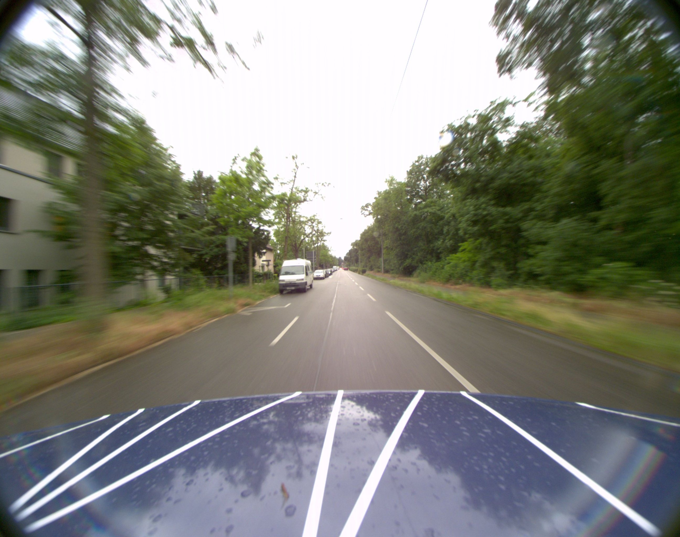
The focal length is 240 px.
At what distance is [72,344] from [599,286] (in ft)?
54.9

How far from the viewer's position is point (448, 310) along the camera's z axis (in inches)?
376

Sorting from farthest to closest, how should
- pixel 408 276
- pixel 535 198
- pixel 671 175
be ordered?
pixel 408 276 → pixel 535 198 → pixel 671 175

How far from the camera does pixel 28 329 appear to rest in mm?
6856

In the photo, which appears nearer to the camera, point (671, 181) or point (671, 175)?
point (671, 175)

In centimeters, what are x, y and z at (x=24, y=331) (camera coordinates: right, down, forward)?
(-905, 172, 683)

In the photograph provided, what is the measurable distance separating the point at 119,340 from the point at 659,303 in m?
16.4

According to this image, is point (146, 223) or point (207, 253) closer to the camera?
point (146, 223)

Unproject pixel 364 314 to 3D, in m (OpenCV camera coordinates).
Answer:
(0.85, 1.58, 8.74)

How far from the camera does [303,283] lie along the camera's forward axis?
1679 cm

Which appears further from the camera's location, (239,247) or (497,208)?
(239,247)

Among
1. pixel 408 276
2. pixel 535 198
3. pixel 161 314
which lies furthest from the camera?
pixel 408 276

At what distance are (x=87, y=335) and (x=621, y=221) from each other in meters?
18.8

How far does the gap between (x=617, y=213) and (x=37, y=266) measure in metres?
26.4

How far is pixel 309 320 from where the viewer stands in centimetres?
804

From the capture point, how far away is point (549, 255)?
1290cm

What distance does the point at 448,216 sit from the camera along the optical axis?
29217mm

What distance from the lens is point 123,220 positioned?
10.2 m

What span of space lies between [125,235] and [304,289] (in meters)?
9.85

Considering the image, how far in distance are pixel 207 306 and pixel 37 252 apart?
8.62 metres

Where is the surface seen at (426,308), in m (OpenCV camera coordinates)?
(3.56, 1.56, 9.94)

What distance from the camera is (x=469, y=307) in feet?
31.9

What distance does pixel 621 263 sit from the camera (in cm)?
1130
